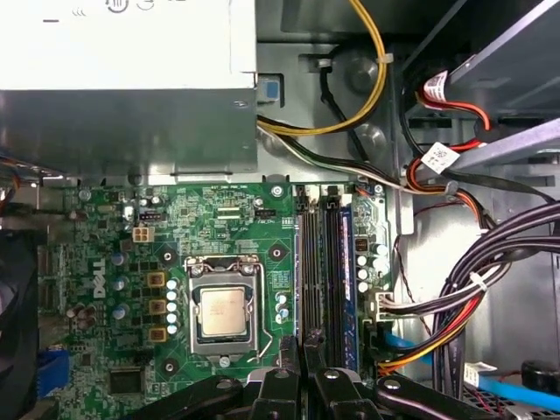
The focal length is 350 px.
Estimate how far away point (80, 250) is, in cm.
23.5
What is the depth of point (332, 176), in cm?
25.6
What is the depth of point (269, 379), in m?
0.102
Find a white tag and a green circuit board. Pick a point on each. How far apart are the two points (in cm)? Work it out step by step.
White tag: pixel (440, 157), depth ~ 17.8 cm
Green circuit board: pixel (193, 219), depth ~ 24.1 cm
Gap across the image ~ 14.6 cm
Depth gap = 24.1 - 17.8 = 6.3 cm
Straight-line distance = sqrt(gap across the image**2 + depth gap**2) = sqrt(14.6**2 + 6.3**2) = 15.9 cm
